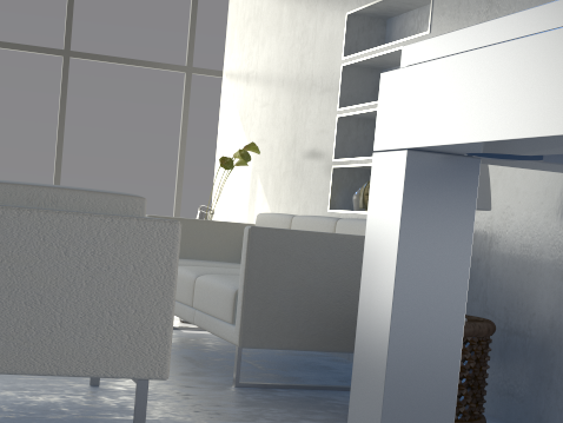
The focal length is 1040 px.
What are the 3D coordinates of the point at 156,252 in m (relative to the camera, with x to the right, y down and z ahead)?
(-0.34, 0.11, 2.81)

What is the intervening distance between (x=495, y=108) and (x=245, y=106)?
5.72 metres

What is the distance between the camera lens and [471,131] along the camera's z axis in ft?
3.74

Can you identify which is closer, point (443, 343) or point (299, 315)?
point (443, 343)

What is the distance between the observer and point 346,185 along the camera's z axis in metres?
5.28

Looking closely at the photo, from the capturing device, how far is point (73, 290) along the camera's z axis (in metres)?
2.74

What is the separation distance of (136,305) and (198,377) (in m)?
1.19

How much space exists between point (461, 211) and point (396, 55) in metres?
3.64

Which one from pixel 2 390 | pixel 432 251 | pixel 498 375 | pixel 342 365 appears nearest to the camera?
pixel 432 251

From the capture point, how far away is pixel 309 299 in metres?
3.81

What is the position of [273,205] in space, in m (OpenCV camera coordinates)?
(-0.04, -0.03, 6.07)

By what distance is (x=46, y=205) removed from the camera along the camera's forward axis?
278cm

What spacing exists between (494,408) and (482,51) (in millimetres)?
2693

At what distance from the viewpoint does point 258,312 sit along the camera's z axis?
375 centimetres

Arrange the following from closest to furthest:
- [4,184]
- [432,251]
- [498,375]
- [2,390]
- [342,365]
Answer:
[432,251]
[4,184]
[2,390]
[498,375]
[342,365]

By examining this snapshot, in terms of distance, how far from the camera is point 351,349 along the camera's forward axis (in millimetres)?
3867

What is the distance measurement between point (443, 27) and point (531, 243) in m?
1.15

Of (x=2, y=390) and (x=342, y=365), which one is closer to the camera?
(x=2, y=390)

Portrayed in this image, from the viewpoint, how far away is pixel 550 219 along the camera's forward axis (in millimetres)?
3429

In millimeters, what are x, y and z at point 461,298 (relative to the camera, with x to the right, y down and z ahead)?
(225, 110, 1312)

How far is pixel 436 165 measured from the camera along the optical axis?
4.26 ft

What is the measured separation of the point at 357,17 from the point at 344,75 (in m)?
0.30

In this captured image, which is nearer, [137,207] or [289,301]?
[137,207]
